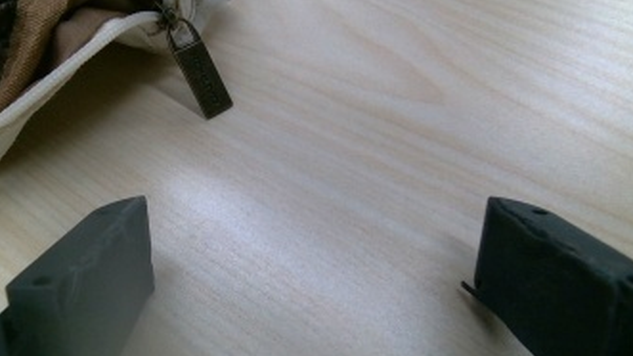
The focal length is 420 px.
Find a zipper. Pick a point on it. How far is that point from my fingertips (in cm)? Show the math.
Where the fingertips would meet: at (311, 219), depth ≈ 11.2 cm
Zipper: at (190, 52), depth ≈ 12.2 cm
Forward = object depth − fingertip depth = 12.2 − 11.2 = 1.0 cm
Right of the fingertips ≈ -3.5 cm
Down from the fingertips ≈ -4.8 cm
Distance = √(forward² + right² + down²) = √(1.0² + (-3.5)² + (-4.8)²) = 6.0 cm
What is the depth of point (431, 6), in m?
0.160
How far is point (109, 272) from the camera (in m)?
0.071
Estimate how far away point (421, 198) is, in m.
0.120
